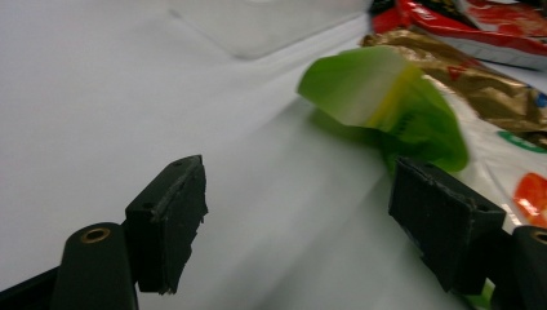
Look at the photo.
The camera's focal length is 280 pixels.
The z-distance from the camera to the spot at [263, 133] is 206 millimeters.
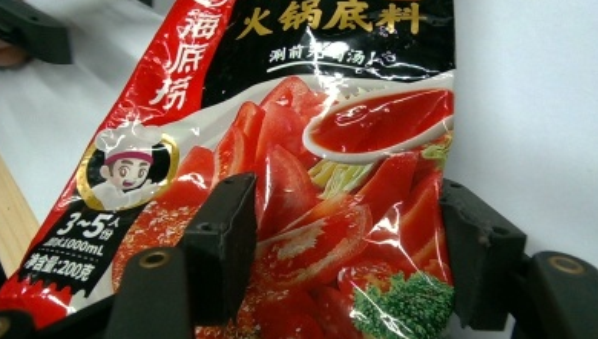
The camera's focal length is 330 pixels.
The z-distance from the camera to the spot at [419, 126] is 89 millimeters.
